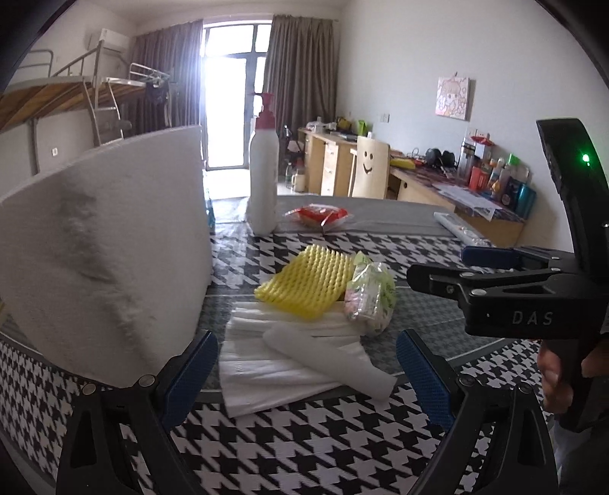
Q1. Can you tell how far pixel <469, 332> is from the camera in centimetres? A rough figure will do.
A1. 8

Q2. Going by depth from the camera, is pixel <228, 93> the nearer one relative to pixel <496, 313>?
A2. No.

Q3. does pixel <171, 294> sit closer to the lens than pixel <396, 108> does
A3. Yes.

Q4. What's nearer the camera in this picture, pixel <250, 427> or pixel <229, 278>?
A4. pixel <250, 427>

Q5. Distance, pixel <496, 313> to pixel <250, 427> in centimetres? A rough figure will do.
A5. 16

